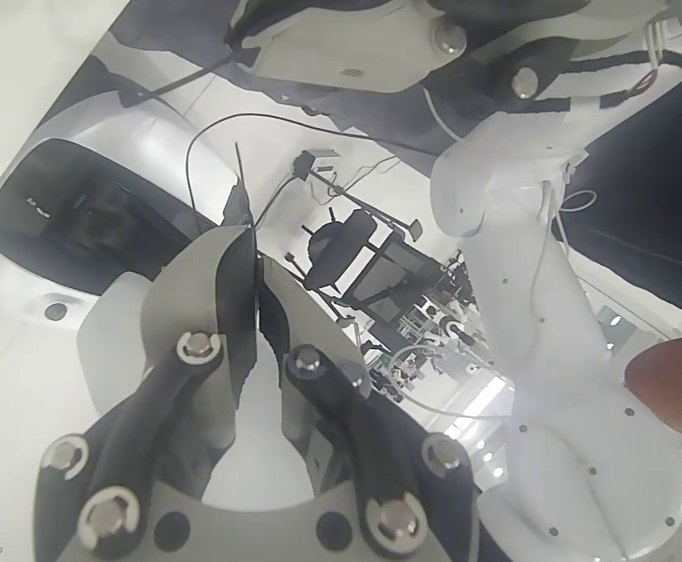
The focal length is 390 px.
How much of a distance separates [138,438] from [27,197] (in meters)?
0.88

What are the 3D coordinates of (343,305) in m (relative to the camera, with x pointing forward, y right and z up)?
(2.284, 0.010, -0.141)

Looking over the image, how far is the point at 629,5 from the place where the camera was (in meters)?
0.11

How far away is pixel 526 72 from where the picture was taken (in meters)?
0.11

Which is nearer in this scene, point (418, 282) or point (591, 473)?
point (591, 473)

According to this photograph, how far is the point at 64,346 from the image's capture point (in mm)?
1294

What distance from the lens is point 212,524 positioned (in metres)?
0.06

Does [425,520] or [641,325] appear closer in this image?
[425,520]

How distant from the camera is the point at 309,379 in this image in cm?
8.3

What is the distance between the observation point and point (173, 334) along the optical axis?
8.6 cm

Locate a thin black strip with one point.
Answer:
(187, 78)

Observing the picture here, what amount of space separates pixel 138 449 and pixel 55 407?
189.9 cm

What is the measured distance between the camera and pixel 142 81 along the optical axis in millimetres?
942

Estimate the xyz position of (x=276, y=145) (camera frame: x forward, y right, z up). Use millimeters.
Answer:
(1657, -281, 601)

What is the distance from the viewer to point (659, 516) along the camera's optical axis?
11.49 inches

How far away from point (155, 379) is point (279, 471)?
319 millimetres

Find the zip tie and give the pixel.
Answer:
(242,186)

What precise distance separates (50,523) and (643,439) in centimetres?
36.9

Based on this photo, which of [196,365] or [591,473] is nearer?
[196,365]
